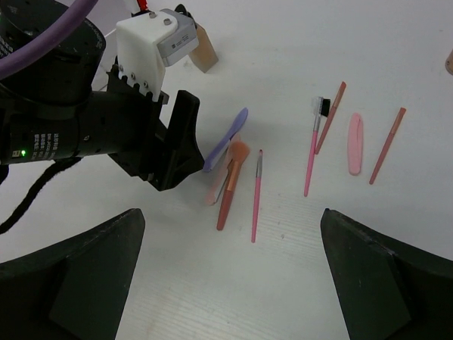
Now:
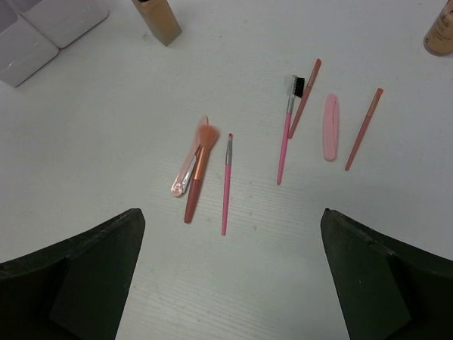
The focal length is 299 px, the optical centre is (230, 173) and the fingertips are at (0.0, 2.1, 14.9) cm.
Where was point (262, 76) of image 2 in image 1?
[290, 97]
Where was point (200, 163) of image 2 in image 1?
[231, 175]
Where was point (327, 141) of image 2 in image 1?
[352, 156]
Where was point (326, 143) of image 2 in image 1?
[351, 159]
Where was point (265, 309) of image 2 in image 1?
[292, 314]
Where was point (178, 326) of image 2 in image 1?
[208, 327]
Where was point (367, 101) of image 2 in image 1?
[390, 120]
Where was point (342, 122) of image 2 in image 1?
[367, 139]
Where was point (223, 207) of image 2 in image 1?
[253, 216]
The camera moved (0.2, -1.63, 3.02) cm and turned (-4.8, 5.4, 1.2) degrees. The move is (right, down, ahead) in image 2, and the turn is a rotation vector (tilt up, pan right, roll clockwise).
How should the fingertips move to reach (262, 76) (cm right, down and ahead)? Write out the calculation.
Match in image 1: (290, 97)
Lens distortion: small
With the camera's turn undone = (290, 97) rotated by (4.8, -5.4, -1.2) degrees = (260, 70)
Shift in y = 70 - 76 = -6 px, too small to triangulate
Depth by eye: about 36.9 cm
Right of the camera = (x - centre x) * depth / focal length = (262 - 230) * 36.9 / 299 = 3.9 cm
Down from the camera = (y - centre y) * depth / focal length = (76 - 173) * 36.9 / 299 = -12.0 cm
Offset = (right, down, depth) - fingertips = (3.9, -12.0, 36.9) - (0.0, 2.1, 14.9) = (3.9, -14.1, 22.0) cm
Would the fingertips close on that exact spot? no
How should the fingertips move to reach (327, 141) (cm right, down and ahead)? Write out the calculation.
Match in image 1: (352, 156)
Lens distortion: small, but the shift is too small to rely on once the turn is undone
Depth by eye: about 33.3 cm
Right of the camera = (x - centre x) * depth / focal length = (327 - 230) * 33.3 / 299 = 10.8 cm
Down from the camera = (y - centre y) * depth / focal length = (141 - 173) * 33.3 / 299 = -3.6 cm
Offset = (right, down, depth) - fingertips = (10.8, -3.6, 33.3) - (0.0, 2.1, 14.9) = (10.8, -5.7, 18.4) cm
Would the fingertips close on that exact spot? no
